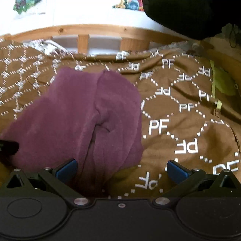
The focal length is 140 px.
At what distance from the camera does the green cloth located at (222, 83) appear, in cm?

27.5

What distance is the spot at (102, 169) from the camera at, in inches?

6.5

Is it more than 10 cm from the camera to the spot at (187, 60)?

yes

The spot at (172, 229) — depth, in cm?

3.5

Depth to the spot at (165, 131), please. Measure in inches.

8.5

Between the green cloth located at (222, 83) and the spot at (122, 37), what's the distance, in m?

0.417

